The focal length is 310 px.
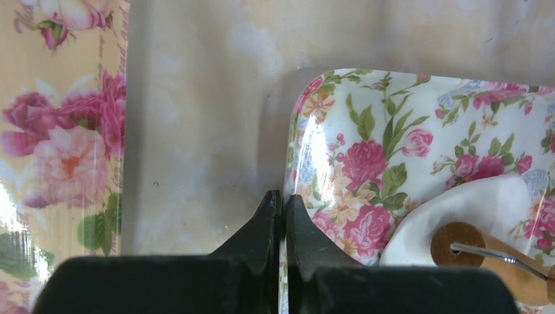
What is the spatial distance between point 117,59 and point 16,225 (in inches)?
2.93

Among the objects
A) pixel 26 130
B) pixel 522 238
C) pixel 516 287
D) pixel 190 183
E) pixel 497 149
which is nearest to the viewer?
pixel 26 130

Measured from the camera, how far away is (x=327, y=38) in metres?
0.140

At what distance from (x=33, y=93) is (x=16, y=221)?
4.9 cm

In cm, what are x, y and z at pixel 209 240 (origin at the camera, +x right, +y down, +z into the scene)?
(-3.2, 3.9, 14.8)

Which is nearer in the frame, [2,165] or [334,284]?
[334,284]

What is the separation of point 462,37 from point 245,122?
123 millimetres

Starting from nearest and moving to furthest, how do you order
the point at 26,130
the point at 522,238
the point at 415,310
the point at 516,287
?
the point at 415,310, the point at 26,130, the point at 516,287, the point at 522,238

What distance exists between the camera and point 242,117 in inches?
5.42

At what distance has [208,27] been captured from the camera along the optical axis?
12.4cm

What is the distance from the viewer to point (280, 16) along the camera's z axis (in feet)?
0.431

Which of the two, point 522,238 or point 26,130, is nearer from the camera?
point 26,130

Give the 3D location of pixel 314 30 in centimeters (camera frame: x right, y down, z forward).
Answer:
(1.6, -5.5, 13.7)

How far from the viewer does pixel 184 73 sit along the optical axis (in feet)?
0.413

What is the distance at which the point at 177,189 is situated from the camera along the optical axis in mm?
137

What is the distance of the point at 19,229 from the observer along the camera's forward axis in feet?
0.388

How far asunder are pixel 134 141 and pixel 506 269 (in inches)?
7.62

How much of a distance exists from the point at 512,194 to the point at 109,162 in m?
0.223

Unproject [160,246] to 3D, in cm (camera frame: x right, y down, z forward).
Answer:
(-5.3, 4.0, 14.2)

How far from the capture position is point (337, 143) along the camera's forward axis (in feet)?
0.501

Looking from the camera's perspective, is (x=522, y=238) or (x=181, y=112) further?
(x=522, y=238)

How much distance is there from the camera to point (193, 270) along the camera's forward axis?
3.3cm

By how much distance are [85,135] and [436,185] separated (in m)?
0.176
